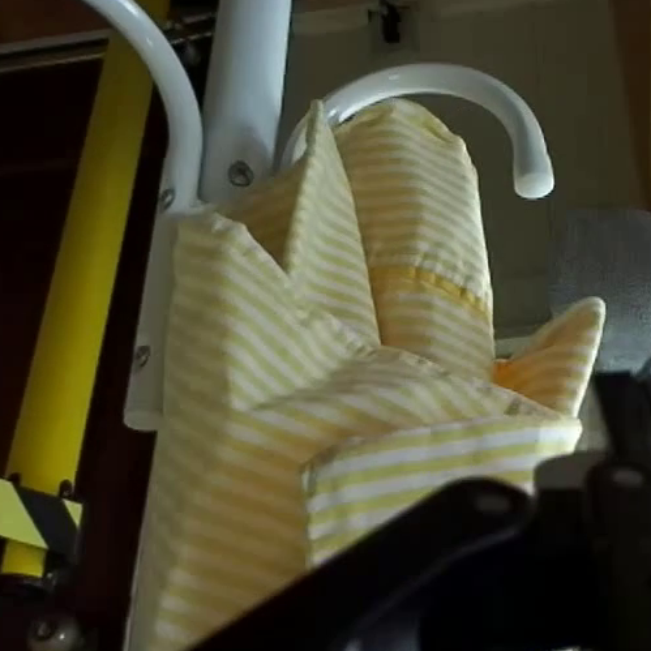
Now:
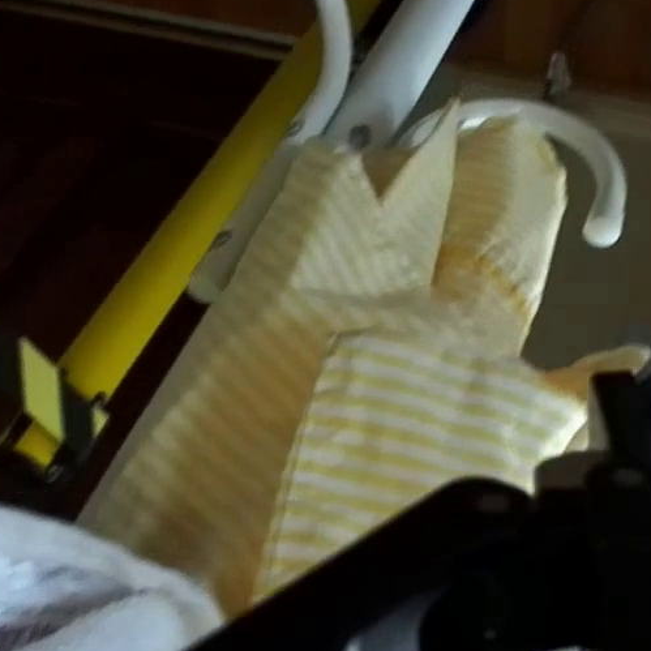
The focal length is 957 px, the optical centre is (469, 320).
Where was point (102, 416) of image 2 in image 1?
[76, 505]
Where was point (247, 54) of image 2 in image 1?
[56, 63]
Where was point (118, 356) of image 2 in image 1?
[65, 441]
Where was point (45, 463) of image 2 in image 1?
[38, 574]
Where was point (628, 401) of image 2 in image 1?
on the gripper
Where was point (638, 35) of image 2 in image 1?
out of view
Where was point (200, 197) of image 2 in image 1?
[78, 243]
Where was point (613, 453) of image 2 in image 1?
on the gripper
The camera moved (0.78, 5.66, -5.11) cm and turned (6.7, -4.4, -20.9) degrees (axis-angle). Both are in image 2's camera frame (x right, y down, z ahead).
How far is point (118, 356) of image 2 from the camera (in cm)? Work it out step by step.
Same point in image 1: (65, 441)
Lens distortion: small
Corrected for the turn = (65, 441) rotated by (-6.7, 4.4, 20.9) degrees = (107, 411)
Disparity in y = 411 - 356 = 55 px
Pixels from centre = 411 - 320 = 91 px
Depth = (focal length * move down - pixels from centre * move ahead) / disparity = (957 * 5.66 - 91 * (-5.11)) / 55 = (5416.62 - (-465.01)) / 55 = 5881.63 / 55 = 106.9 cm
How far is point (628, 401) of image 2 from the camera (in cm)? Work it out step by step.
Same point in image 1: it moves with the camera, so can't triangulate
Depth: about 15.4 cm
